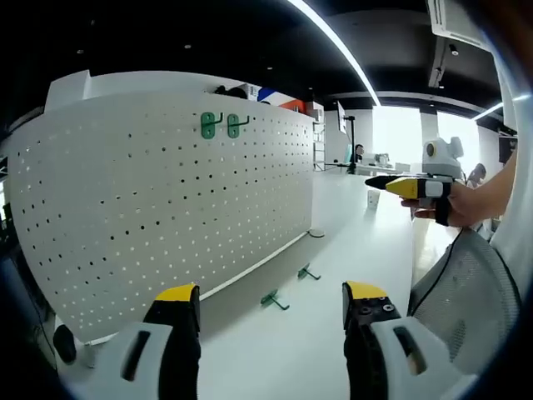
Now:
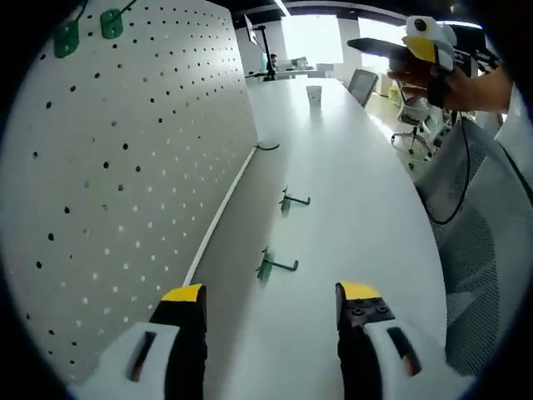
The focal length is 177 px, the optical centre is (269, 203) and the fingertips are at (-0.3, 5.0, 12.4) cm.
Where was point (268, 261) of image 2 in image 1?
[272, 298]
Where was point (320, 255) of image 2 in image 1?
[306, 309]
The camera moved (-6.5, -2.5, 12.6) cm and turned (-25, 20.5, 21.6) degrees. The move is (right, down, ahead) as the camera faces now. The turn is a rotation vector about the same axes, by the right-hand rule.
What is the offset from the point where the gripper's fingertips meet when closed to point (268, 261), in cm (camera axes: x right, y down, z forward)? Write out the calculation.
In image 1: (272, 298)
Lens distortion: too large to triangulate
Estimated depth ~ 20.8 cm
Right of the camera ~ -0.1 cm
Down from the camera ~ 7.1 cm
From the fingertips = (right, down, depth) - fingertips = (-0.1, 7.1, 20.8) - (-0.3, 5.0, 12.4) = (0.2, 2.1, 8.4) cm
Between the fingers? no
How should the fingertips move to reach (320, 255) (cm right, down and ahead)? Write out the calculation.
In image 1: (306, 309)
Lens distortion: too large to triangulate
Estimated depth ~ 20.8 cm
Right of the camera ~ 6.4 cm
Down from the camera ~ 6.5 cm
From the fingertips = (right, down, depth) - fingertips = (6.4, 6.5, 20.8) - (-0.3, 5.0, 12.4) = (6.7, 1.5, 8.4) cm
Between the fingers? no
